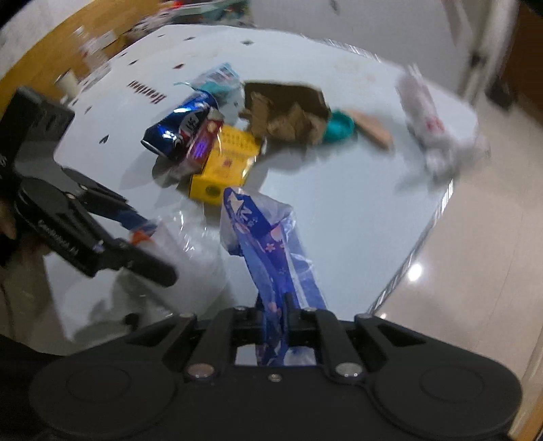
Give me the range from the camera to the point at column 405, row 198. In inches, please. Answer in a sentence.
The camera sees the point at column 405, row 198 at a depth of 9.5 inches.
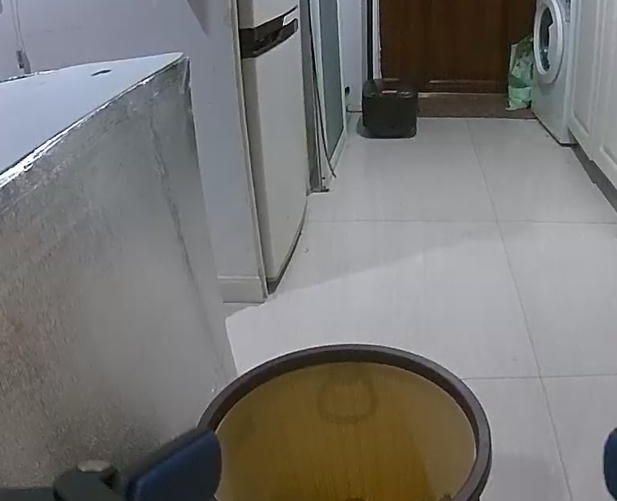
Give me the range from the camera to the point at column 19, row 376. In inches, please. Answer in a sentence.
The camera sees the point at column 19, row 376 at a depth of 16.0 inches.
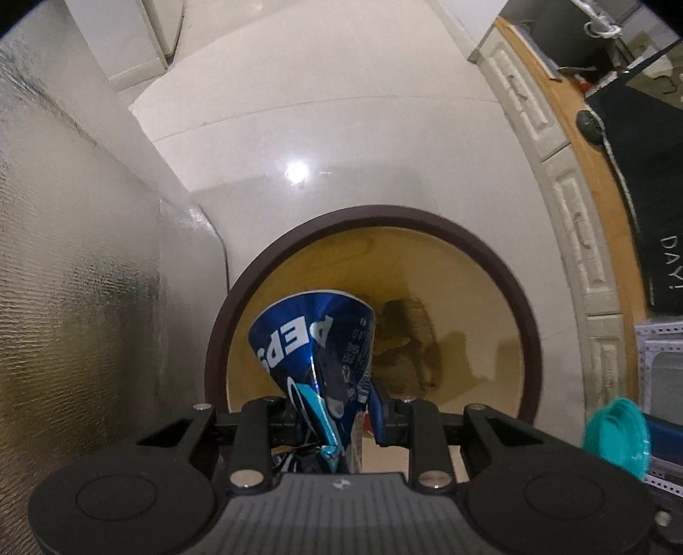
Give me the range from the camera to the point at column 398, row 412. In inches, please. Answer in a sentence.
The camera sees the point at column 398, row 412 at a depth of 4.3 inches.
